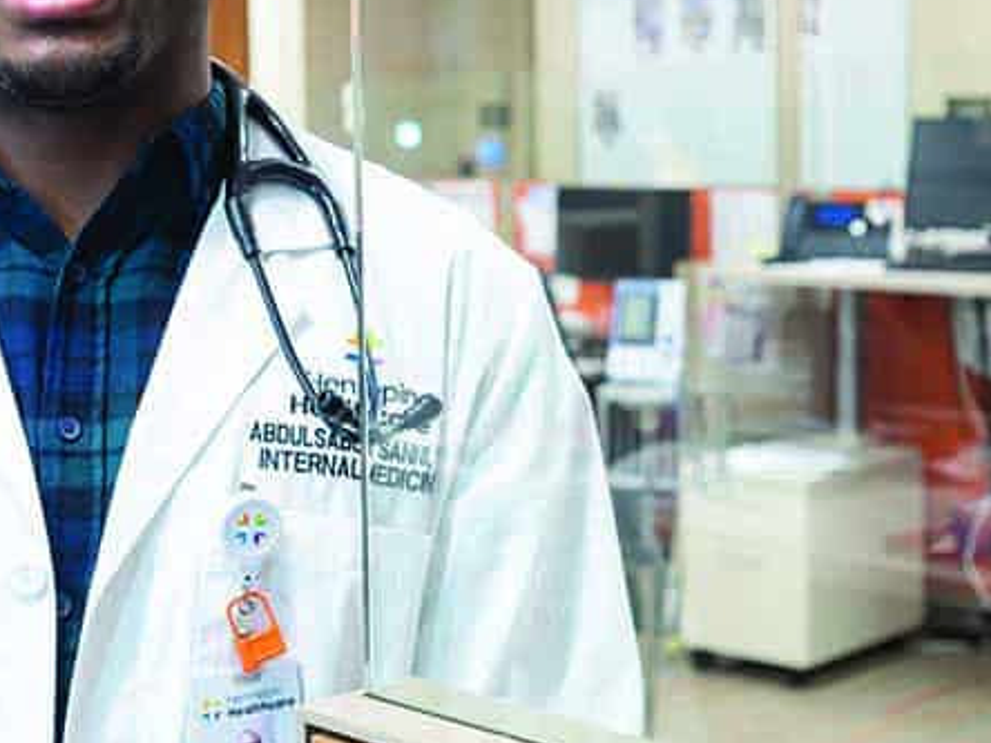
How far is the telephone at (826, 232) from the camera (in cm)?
500.4
